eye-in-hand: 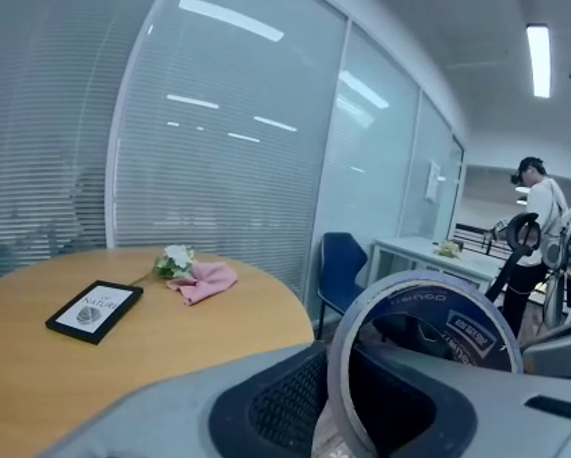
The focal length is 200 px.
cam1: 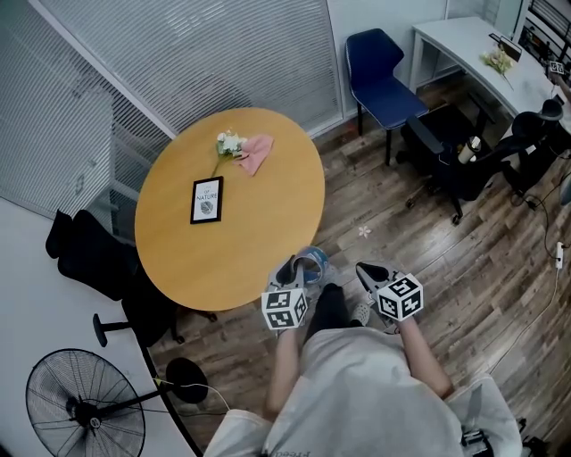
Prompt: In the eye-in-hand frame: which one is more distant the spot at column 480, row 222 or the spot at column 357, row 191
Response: spot at column 480, row 222

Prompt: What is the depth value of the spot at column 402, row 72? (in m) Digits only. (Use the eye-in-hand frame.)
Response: 1.42

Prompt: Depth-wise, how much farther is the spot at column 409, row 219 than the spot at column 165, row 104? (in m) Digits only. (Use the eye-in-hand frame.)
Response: 1.13

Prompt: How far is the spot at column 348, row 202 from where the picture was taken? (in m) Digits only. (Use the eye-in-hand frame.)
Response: 1.40

